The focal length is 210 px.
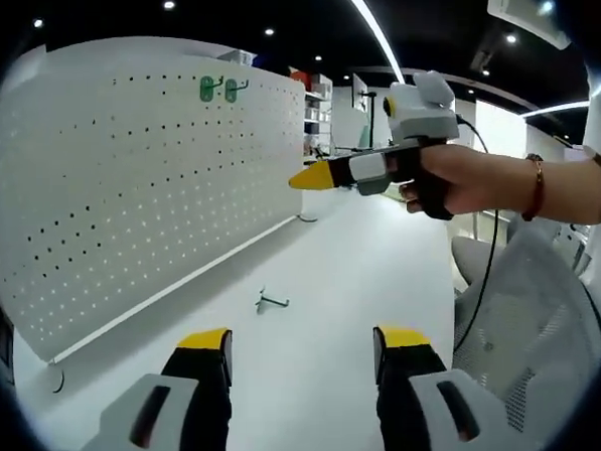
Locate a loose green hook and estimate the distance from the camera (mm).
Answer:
(271, 302), 301 mm

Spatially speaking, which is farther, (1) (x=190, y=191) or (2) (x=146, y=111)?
(1) (x=190, y=191)

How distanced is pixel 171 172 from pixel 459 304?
50.8 cm

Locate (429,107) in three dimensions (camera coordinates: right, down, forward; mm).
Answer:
(124, -115, 154)

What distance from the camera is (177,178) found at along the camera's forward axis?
0.276m

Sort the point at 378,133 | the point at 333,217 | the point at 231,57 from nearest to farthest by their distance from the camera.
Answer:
the point at 333,217, the point at 231,57, the point at 378,133

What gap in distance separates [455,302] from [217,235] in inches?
17.89

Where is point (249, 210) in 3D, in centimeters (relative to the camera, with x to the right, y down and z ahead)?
(-10.7, -3.1, 43.4)

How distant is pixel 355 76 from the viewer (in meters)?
1.634

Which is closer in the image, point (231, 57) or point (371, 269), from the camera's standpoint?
point (371, 269)

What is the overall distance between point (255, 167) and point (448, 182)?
349 millimetres

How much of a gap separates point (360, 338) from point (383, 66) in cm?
542.8

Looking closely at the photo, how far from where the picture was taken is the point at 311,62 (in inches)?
151.57

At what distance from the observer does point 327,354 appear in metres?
0.220

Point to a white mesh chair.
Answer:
[536, 356]

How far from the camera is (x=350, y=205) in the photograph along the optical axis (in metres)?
0.704

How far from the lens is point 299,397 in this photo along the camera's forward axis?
16.8 cm

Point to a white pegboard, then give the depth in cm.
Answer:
(143, 185), 23.1 cm

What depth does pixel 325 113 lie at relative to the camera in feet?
14.110

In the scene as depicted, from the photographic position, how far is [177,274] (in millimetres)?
312
